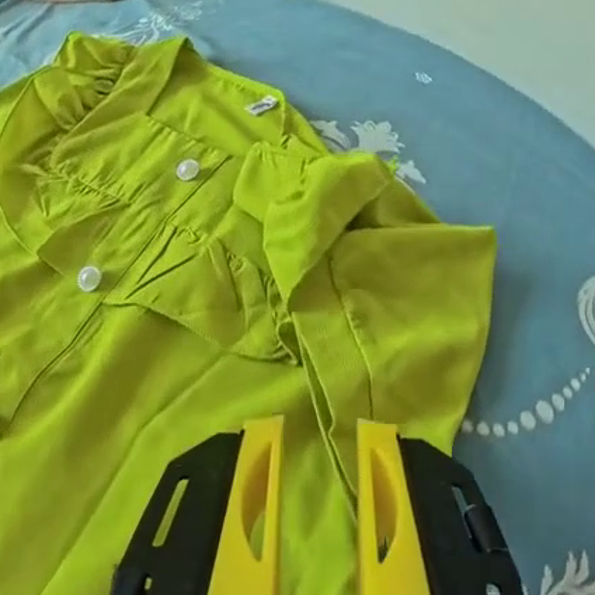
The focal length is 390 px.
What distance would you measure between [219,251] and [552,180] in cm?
38.3

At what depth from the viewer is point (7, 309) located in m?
0.269

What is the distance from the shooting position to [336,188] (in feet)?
0.824

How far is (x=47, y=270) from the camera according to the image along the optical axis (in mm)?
286

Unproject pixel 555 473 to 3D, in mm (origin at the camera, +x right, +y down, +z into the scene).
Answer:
(201, 121, 242)

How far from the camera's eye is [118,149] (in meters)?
0.358

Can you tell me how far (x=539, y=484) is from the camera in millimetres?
236

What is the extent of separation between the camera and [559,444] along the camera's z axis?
0.836 feet

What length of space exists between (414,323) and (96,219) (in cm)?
26.0

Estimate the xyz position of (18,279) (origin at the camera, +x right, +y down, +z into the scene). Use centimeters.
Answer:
(-21.7, -3.0, 27.7)

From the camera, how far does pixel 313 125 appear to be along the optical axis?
39.6 cm

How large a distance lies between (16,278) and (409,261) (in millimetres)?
295

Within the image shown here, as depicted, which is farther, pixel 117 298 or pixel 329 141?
pixel 329 141

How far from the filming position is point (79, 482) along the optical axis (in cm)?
21.0

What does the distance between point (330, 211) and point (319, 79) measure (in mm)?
280

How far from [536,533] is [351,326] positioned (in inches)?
8.07

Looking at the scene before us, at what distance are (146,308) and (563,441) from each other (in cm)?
33.4

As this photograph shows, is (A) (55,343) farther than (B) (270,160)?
No

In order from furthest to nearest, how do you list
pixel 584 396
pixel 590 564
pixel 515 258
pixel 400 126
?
pixel 400 126, pixel 515 258, pixel 584 396, pixel 590 564

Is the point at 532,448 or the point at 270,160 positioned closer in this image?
the point at 532,448

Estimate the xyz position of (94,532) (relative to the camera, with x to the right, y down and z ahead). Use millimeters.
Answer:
(-130, 133, 194)

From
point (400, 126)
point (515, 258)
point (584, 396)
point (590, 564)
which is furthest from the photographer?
point (400, 126)

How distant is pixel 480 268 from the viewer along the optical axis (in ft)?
0.952
